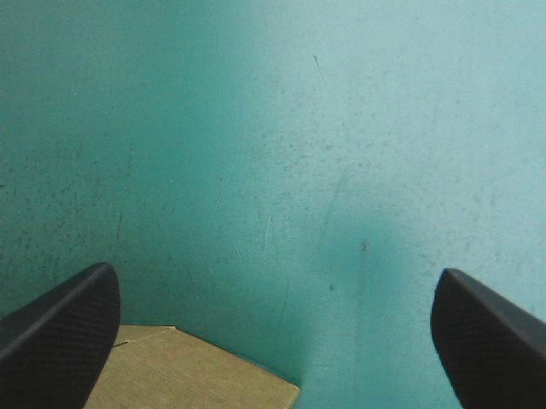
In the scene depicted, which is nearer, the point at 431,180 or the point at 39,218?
the point at 431,180

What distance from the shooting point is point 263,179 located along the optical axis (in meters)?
0.319

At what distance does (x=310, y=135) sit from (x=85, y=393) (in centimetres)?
23.8

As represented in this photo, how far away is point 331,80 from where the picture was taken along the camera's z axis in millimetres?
313

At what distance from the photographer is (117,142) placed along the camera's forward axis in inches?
13.65

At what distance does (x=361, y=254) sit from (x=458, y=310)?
194 millimetres

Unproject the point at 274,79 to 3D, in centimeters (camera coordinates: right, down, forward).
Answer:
(0.2, -8.0, 32.2)

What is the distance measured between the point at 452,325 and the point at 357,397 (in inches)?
8.39

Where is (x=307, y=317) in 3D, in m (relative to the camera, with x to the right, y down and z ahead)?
(0.026, 0.096, 0.304)

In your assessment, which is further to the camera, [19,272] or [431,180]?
[19,272]

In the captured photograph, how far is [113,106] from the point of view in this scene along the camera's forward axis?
0.350 m

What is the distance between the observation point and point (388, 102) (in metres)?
0.303

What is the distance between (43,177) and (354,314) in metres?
0.276

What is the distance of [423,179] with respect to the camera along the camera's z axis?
0.294m

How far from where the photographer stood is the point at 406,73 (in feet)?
0.991

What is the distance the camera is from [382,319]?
293 mm

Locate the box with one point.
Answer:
(197,375)

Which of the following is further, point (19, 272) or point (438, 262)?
point (19, 272)
